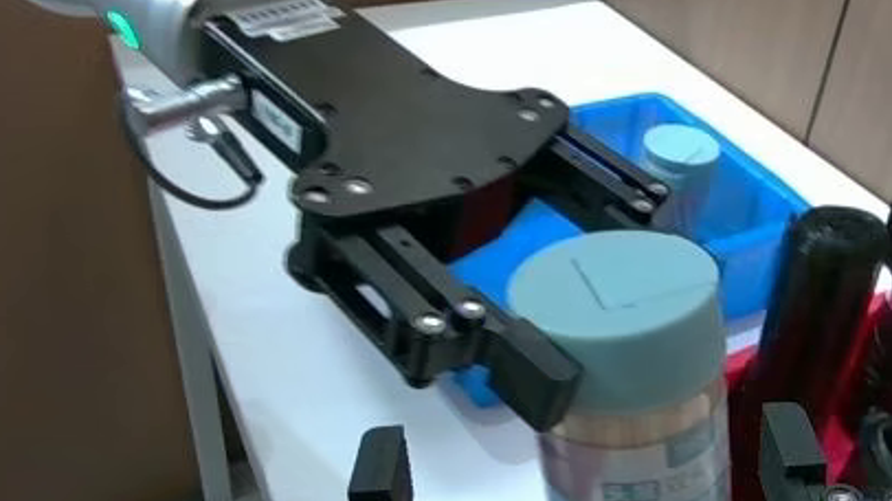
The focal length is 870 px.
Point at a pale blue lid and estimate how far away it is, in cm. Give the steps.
Position in the image: (625, 299)
Opposite edges: (542, 329), (719, 310)
Size in the image = √((719 - 542)² + (329 - 310)²) = 178 px
Actual size ≈ 3.9 cm
Distance from the camera = focal length · actual size / size in the image = 870 · 3.9 / 178 = 19.1 cm
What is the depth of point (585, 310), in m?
0.190
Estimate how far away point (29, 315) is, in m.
0.853
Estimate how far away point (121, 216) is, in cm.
84.9
